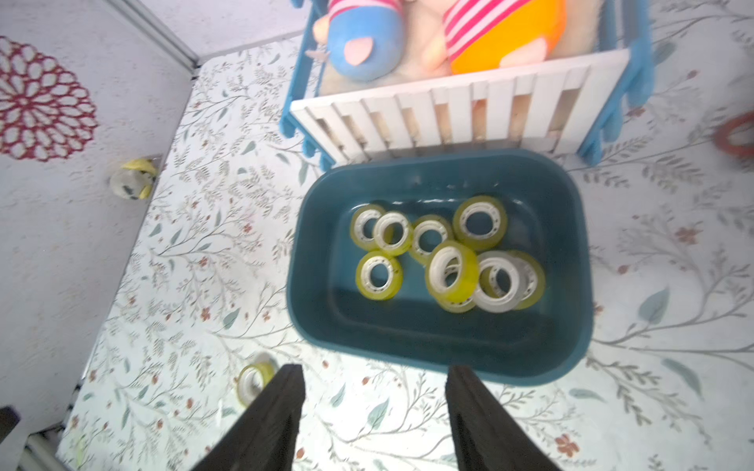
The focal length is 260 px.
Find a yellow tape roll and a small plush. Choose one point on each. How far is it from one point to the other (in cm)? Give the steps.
Yellow tape roll: at (378, 293), depth ≈ 27.5 cm
Small plush: at (362, 30), depth ≈ 25.1 cm
Difference in the image plane ≈ 23.9 cm
Depth difference = 27.5 − 25.1 = 2.4 cm
Total distance = √(difference in the image plane² + depth difference²) = √(23.9² + 2.4²) = 24.0 cm
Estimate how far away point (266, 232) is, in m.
0.38
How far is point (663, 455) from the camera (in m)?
0.19
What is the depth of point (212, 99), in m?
0.52
